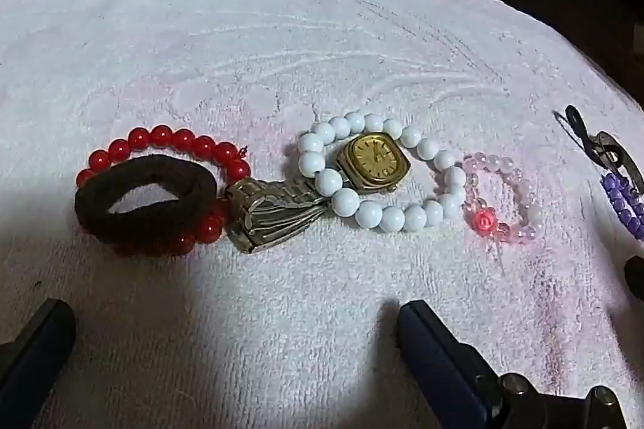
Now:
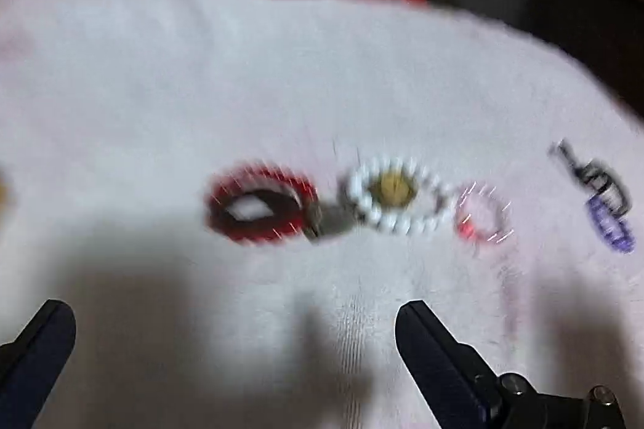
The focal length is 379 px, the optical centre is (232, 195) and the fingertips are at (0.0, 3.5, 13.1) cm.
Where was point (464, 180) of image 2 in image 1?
[469, 150]
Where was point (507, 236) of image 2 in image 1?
[537, 229]
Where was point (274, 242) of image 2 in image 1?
[177, 250]
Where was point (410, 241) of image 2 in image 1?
[407, 240]
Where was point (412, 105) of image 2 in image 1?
[385, 54]
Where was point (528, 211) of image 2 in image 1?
[551, 192]
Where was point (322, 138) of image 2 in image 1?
[262, 93]
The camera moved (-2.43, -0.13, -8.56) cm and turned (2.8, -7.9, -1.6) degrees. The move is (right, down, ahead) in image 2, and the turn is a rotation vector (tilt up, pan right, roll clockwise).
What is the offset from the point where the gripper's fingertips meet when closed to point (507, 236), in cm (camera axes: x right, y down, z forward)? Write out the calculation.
Match in image 1: (537, 229)
Lens distortion: significant, but it mostly cancels in the depth
Without the rotation = (537, 229) rotated by (-2.8, 7.9, 1.6) degrees = (636, 264)
Disparity in x = 636 - 507 = 129 px
Pixels from centre = 636 - 232 = 404 px
Depth = (focal length * move right - pixels from centre * move ahead) / disparity = (379 * (-2.43) - 404 * (-8.56)) / 129 = (-920.97 - (-3458.24)) / 129 = 2537.27 / 129 = 19.7 cm
Right of the camera ~ 17.8 cm
Down from the camera ~ 2.7 cm
From the fingertips = (right, down, depth) - fingertips = (17.8, 2.7, 19.7) - (0.0, 3.5, 13.1) = (17.8, -0.8, 6.6) cm
Is that point where the fingertips would close? no
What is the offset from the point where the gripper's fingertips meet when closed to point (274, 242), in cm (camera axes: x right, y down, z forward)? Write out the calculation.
Match in image 1: (177, 250)
Lens distortion: small
Without the rotation = (177, 250) rotated by (-2.8, 7.9, 1.6) degrees = (228, 268)
Disparity in x = 228 - 274 = -46 px
Pixels from centre = 228 - 232 = -4 px
Depth = (focal length * move right - pixels from centre * move ahead) / disparity = (379 * (-2.43) - (-4) * (-8.56)) / (-46) = (-920.97 - 34.24) / (-46) = -955.21 / (-46) = 20.8 cm
Right of the camera = (x - centre x) * depth / focal length = (274 - 232) * 20.8 / 379 = 2.3 cm
Down from the camera = (y - centre y) * depth / focal length = (242 - 195) * 20.8 / 379 = 2.6 cm
From the fingertips = (right, down, depth) - fingertips = (2.3, 2.6, 20.8) - (0.0, 3.5, 13.1) = (2.3, -0.9, 7.7) cm
Is that point where the fingertips would close? no
